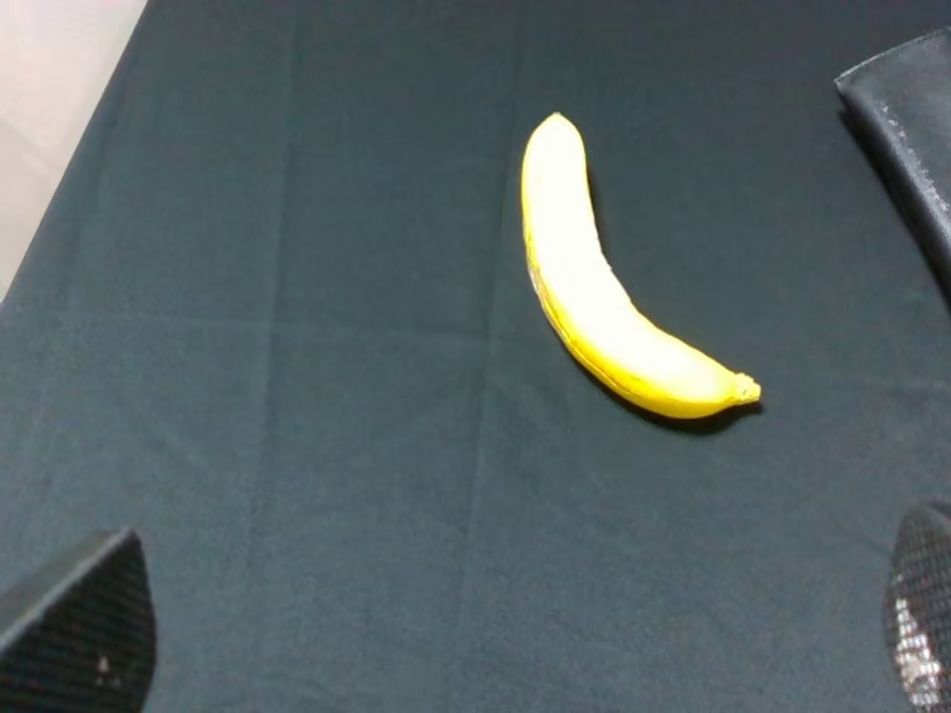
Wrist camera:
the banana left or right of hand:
right
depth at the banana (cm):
38.7
